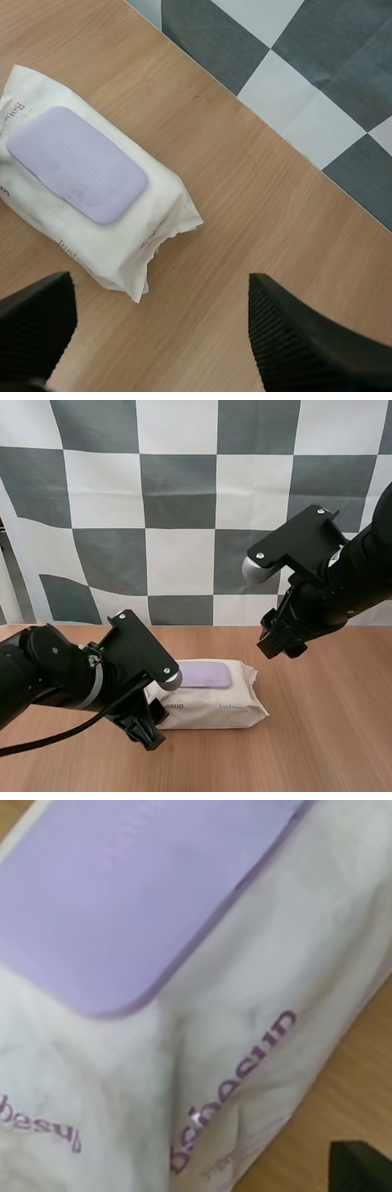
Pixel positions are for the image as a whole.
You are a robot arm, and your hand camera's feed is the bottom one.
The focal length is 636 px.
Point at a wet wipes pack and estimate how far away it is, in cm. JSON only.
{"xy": [228, 978], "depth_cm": 14.9}
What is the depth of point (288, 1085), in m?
0.177
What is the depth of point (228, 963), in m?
0.149
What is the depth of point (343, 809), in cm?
15.5
